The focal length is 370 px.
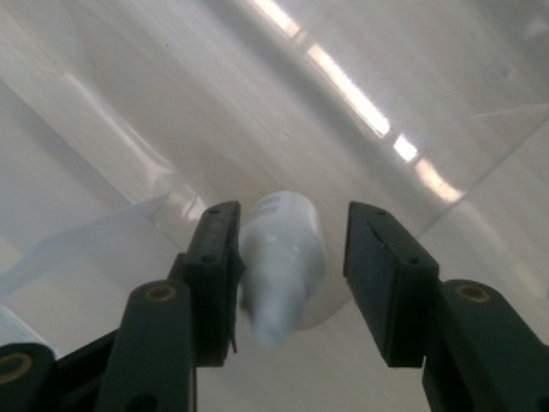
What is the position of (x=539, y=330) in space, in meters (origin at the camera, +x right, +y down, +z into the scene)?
(0.122, 0.057, 0.176)

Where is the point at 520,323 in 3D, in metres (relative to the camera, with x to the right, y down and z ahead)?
(0.042, 0.020, 0.065)

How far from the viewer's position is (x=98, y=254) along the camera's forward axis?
17.2 centimetres

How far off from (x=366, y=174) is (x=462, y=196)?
0.043 metres

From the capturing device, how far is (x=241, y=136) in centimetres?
16.1

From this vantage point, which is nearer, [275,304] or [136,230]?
[275,304]

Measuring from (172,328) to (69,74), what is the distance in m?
0.143

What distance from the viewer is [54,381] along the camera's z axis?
56mm

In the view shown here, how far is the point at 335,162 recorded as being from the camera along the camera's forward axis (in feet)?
0.534

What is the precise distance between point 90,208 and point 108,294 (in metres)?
0.042

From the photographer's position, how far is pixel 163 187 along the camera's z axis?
0.544ft

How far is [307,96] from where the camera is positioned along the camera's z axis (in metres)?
0.158

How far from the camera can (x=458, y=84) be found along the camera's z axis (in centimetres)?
15.6

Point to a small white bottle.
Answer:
(285, 265)

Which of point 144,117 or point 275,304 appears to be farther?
point 144,117

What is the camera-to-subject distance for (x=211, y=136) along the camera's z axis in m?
0.162

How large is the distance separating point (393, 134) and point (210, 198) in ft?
0.276
